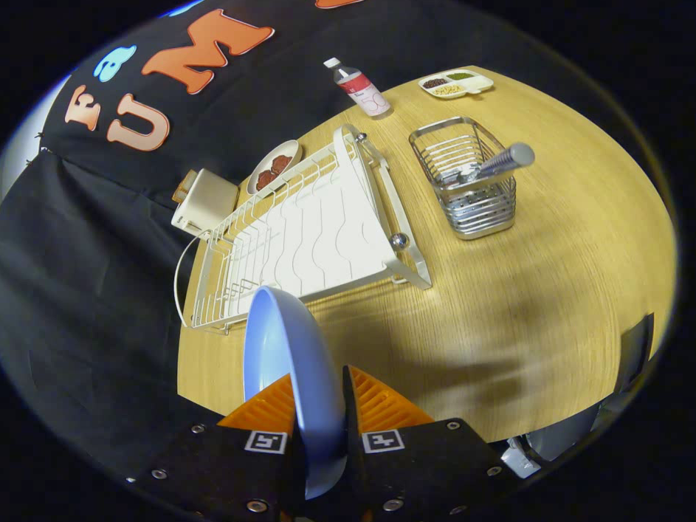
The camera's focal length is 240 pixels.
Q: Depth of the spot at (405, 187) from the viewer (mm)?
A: Maybe 313 mm.
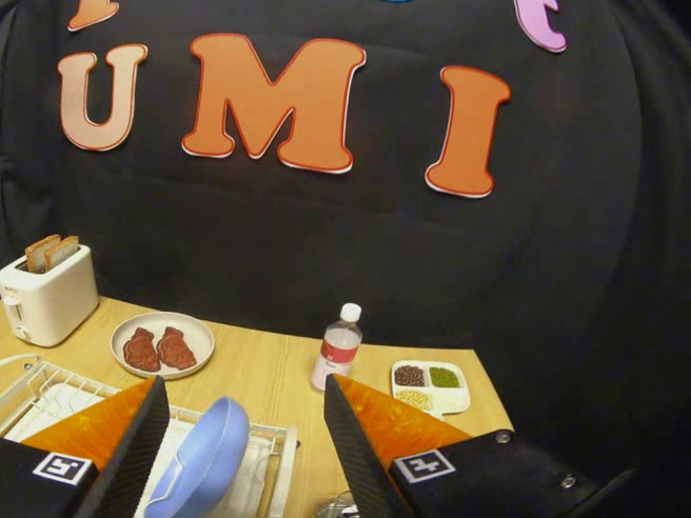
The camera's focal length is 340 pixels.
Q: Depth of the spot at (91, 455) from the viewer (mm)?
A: Maybe 65 mm.
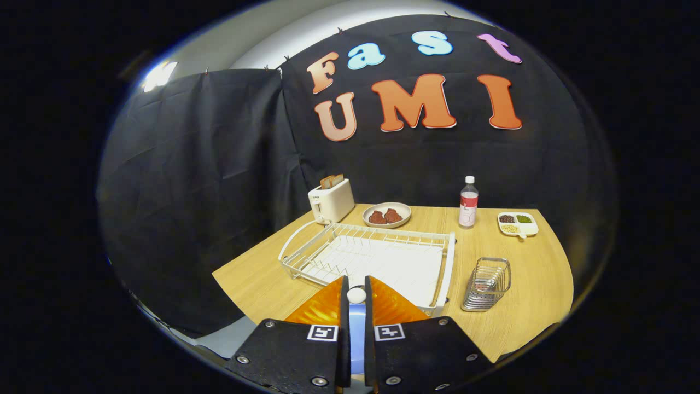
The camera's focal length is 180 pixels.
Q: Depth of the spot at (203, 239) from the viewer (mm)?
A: Maybe 739 mm.
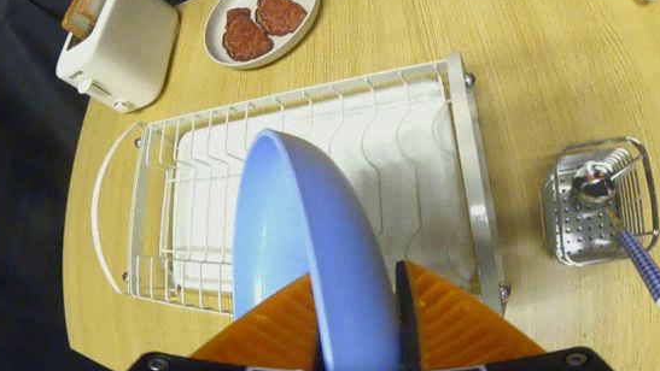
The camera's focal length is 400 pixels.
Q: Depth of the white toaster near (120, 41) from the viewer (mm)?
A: Maybe 488 mm.
